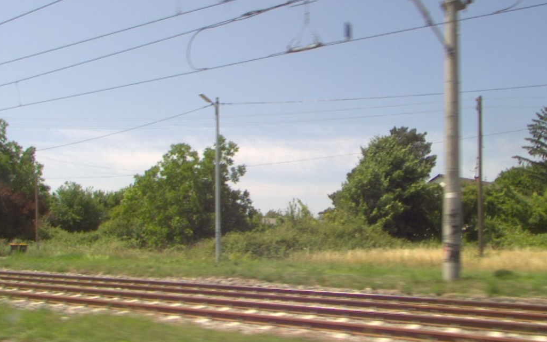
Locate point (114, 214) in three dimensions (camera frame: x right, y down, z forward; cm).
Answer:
(-1605, 424, 5288)

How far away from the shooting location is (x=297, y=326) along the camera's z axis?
8.08 metres

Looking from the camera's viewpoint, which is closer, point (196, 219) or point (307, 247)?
point (307, 247)

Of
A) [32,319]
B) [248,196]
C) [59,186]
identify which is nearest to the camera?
[32,319]

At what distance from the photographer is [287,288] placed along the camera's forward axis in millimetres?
14165

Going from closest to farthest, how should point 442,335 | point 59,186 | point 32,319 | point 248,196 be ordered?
point 442,335 → point 32,319 → point 248,196 → point 59,186

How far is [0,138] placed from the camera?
54210 mm

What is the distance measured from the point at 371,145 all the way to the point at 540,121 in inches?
1668

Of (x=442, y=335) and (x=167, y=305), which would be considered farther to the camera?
(x=167, y=305)

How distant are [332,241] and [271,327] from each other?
2764 centimetres

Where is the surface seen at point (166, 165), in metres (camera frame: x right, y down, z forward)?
(-7.84, -0.31, 38.87)

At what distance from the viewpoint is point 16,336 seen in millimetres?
7280

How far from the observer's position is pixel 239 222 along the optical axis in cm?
4156

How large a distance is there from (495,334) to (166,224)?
34.3 metres

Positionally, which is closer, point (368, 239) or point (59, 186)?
point (368, 239)

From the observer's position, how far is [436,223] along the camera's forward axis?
4813cm

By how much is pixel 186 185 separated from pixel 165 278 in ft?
72.5

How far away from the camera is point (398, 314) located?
876 cm

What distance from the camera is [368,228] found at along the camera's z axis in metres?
41.5

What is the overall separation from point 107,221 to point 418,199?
109ft

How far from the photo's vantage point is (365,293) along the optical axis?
42.5 feet

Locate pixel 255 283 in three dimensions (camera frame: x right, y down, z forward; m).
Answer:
(-0.53, 3.10, 14.78)

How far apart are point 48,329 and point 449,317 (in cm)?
690
